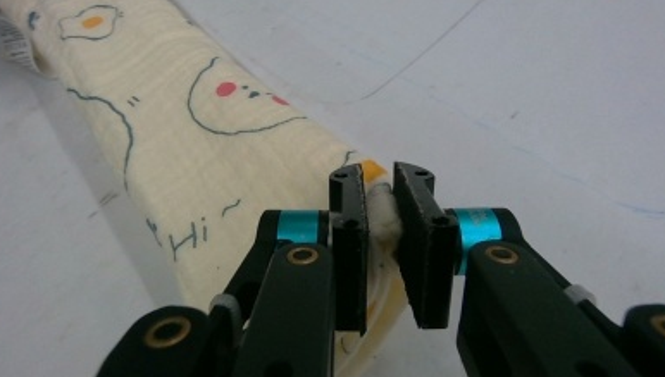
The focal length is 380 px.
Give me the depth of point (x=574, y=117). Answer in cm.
Somewhere near 15.0 centimetres.
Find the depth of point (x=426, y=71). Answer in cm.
About 17.6 centimetres from the camera.
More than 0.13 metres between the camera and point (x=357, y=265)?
nope
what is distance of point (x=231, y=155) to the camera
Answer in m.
Estimated at 0.117 metres.
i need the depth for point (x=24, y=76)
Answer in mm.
Approximately 235 millimetres.
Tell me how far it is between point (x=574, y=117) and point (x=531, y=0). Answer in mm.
It's about 76 millimetres.
